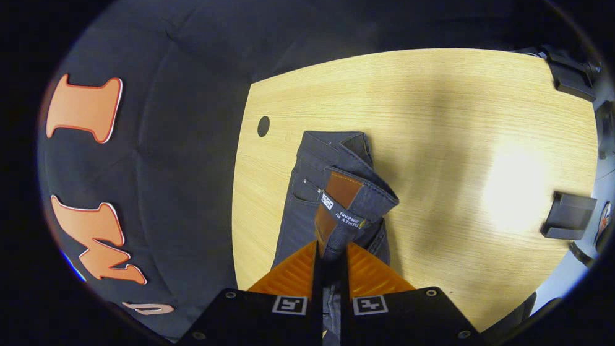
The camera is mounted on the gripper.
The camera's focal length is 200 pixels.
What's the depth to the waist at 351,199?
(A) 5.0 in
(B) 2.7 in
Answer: A
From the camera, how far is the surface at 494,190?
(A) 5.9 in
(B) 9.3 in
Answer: A
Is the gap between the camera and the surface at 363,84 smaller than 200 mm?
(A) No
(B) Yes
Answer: A
